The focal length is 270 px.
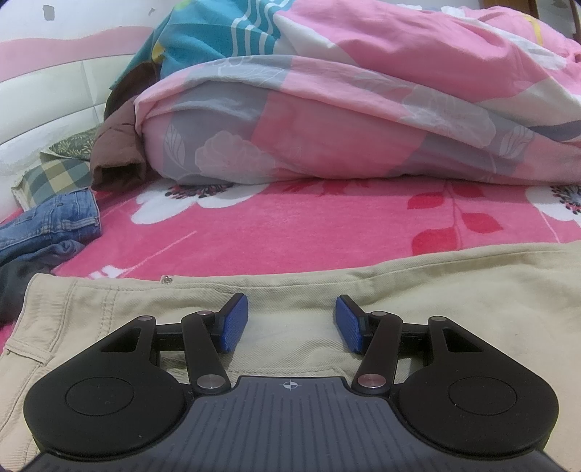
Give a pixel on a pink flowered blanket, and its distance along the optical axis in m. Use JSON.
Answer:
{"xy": [291, 225], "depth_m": 0.269}

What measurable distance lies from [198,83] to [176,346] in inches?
12.72

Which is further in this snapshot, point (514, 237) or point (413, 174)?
point (413, 174)

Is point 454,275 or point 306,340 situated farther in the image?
point 454,275

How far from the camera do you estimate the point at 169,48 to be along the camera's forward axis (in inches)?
14.30

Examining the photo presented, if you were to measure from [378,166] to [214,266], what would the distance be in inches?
8.78

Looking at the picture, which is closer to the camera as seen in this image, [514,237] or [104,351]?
[104,351]

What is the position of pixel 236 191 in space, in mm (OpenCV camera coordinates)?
(-76, -63, 365)

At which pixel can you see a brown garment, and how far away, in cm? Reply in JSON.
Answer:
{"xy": [116, 156], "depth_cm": 35.6}

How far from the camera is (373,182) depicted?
34.1 centimetres

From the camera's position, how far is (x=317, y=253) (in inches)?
8.82

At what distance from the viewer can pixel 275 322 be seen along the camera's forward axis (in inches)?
5.54

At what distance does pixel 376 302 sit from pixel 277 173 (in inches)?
9.57

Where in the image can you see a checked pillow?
[55, 178]

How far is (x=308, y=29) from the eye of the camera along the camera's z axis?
25.8 centimetres

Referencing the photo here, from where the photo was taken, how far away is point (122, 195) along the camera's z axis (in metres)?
0.404

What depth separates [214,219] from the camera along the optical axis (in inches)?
11.81

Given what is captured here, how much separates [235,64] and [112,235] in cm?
26.7

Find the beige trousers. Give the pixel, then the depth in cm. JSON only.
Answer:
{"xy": [418, 301], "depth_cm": 14.7}

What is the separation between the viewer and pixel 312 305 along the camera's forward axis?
0.494 feet

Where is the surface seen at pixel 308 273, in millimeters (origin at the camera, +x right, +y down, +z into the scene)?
(10, 22, 165)
